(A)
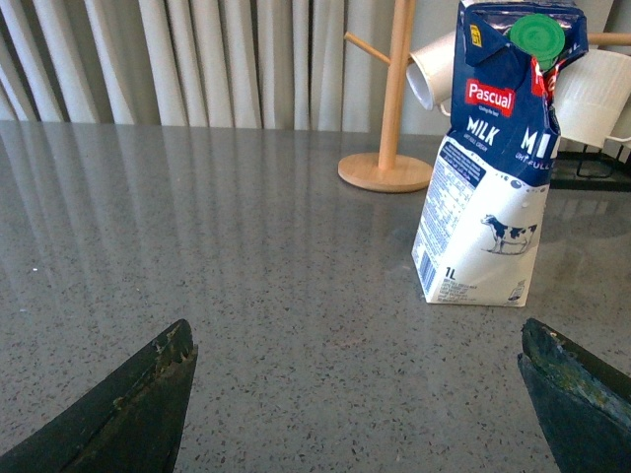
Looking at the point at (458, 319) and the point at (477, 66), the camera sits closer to the point at (477, 66).
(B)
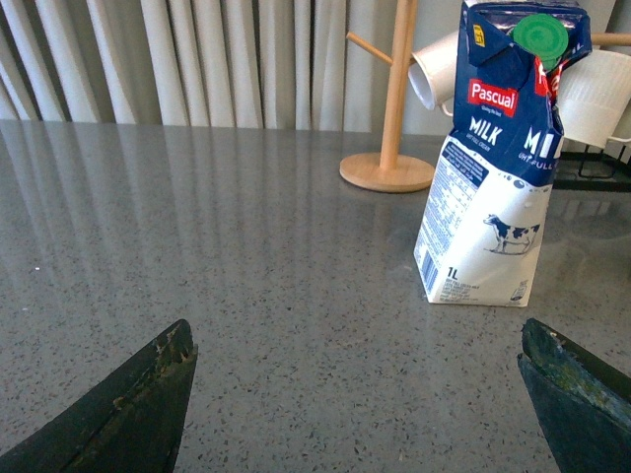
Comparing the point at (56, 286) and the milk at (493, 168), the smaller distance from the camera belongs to the milk at (493, 168).
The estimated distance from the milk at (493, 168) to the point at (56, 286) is 31.7 cm.
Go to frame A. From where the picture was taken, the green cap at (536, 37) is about 21.4 cm away.
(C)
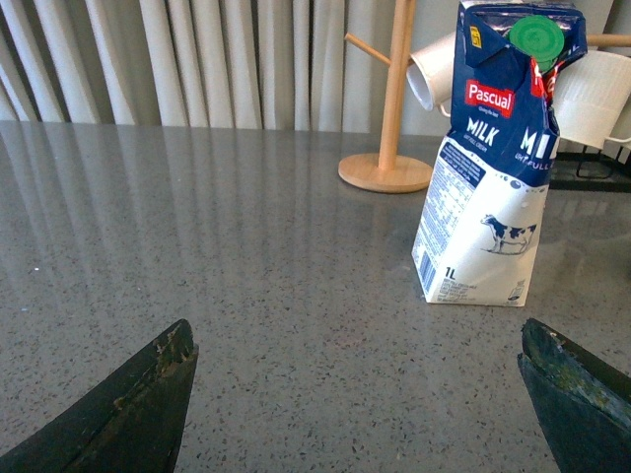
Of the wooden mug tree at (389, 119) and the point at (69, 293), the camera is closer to the point at (69, 293).
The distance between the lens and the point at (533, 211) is 23.2 cm.
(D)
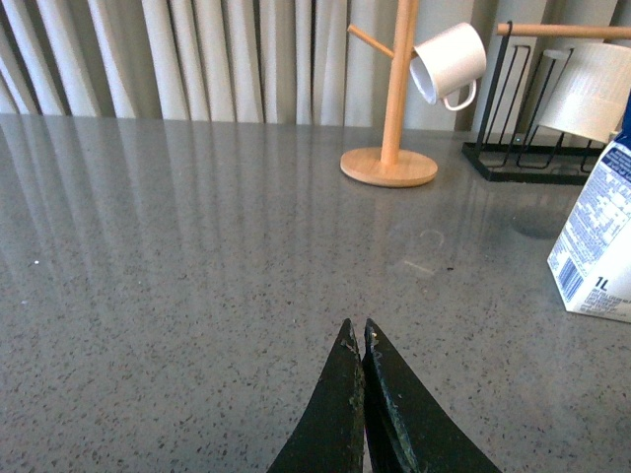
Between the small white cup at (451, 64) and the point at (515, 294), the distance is 27.1 cm.
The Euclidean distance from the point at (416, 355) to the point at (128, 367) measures 17.0 cm.
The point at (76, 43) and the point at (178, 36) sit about 18.2 cm from each other.
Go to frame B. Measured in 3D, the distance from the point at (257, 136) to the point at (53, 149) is 31.1 cm.
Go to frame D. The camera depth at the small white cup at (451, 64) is 43.1 cm.
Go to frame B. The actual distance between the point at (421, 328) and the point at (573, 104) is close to 36.3 cm.
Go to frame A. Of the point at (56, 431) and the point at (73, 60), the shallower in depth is the point at (56, 431).
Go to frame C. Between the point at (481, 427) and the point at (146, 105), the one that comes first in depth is the point at (481, 427).
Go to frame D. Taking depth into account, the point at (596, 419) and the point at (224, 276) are 25.0 cm apart.
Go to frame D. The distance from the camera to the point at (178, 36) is 64.7 cm.
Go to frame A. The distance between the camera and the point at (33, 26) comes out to 65.8 cm.
